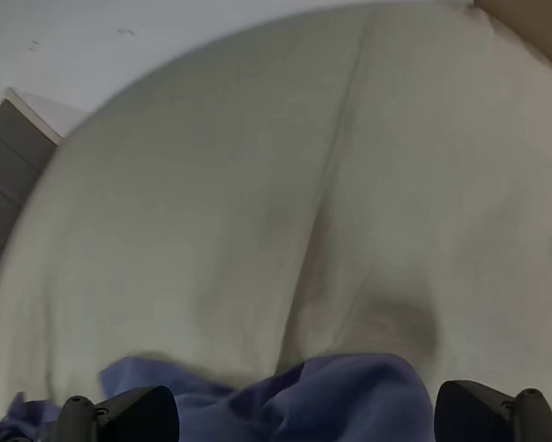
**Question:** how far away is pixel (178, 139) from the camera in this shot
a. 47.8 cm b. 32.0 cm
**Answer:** b.

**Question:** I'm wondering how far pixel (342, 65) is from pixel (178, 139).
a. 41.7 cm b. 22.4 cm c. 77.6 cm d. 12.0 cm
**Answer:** b.

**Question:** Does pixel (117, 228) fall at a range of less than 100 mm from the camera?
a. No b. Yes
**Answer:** a.

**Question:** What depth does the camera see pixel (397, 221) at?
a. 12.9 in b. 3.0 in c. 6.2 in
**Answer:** c.

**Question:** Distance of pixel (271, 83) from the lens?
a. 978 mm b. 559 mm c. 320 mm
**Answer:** c.

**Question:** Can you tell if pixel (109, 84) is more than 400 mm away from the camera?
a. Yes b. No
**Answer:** a.

